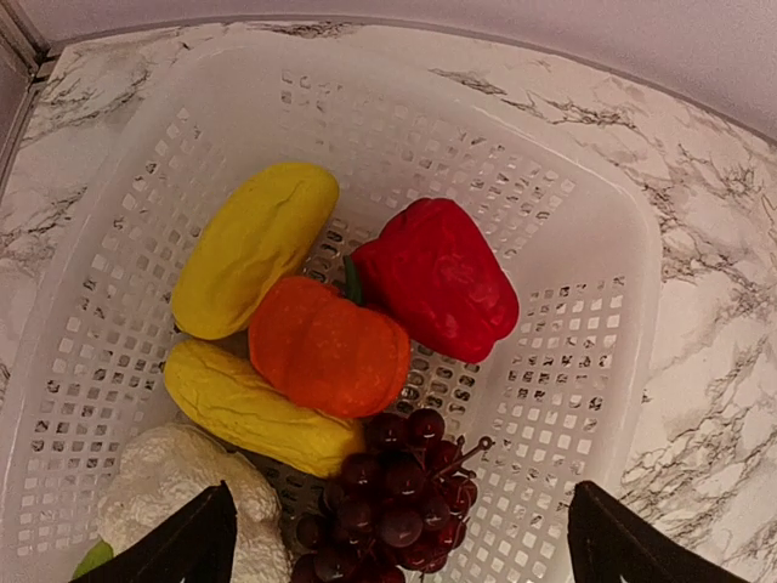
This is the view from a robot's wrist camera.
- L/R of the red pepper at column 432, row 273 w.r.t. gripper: Right
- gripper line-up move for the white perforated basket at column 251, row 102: Left: 3.0 in, up: 4.0 in
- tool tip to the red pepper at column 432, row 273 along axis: 4.8 in
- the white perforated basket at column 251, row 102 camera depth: 7.3 in
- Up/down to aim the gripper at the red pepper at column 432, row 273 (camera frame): Up
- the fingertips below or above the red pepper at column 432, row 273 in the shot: Below
